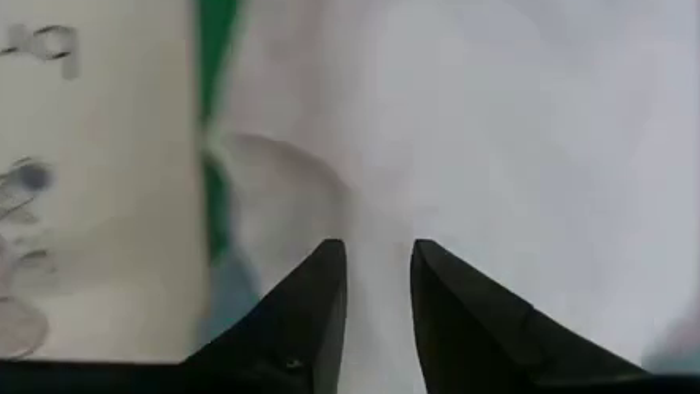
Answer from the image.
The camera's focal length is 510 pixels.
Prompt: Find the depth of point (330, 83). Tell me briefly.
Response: I'd estimate 20.5 cm.

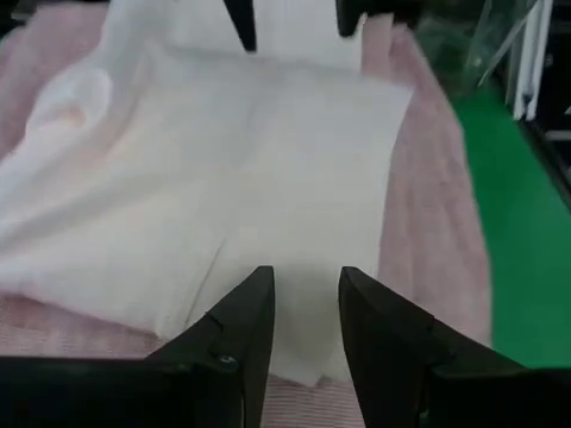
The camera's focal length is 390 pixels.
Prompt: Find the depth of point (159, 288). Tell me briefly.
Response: I'd estimate 10.6 cm.

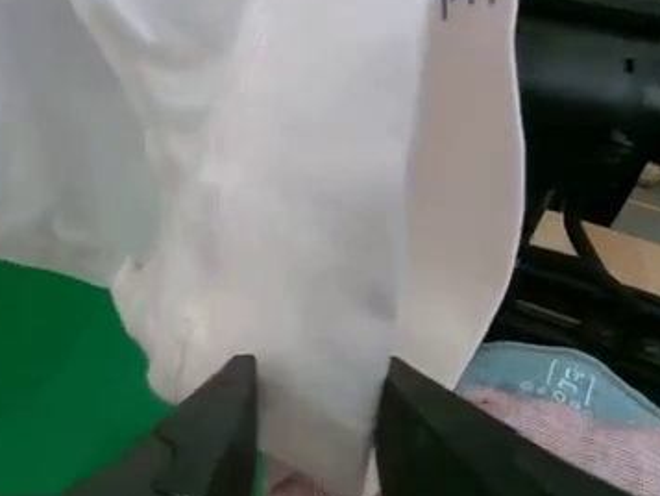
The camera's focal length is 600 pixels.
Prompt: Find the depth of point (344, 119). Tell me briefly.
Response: I'd estimate 10.5 cm.

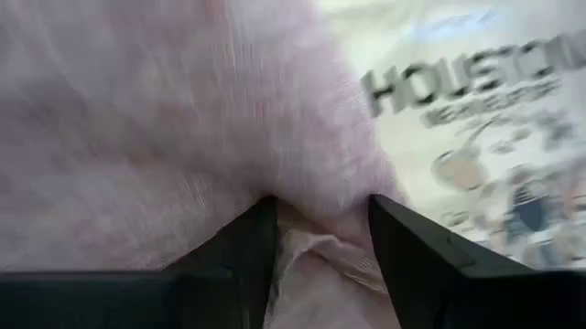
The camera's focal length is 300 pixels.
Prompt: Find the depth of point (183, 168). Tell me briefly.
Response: I'd estimate 12.2 cm.

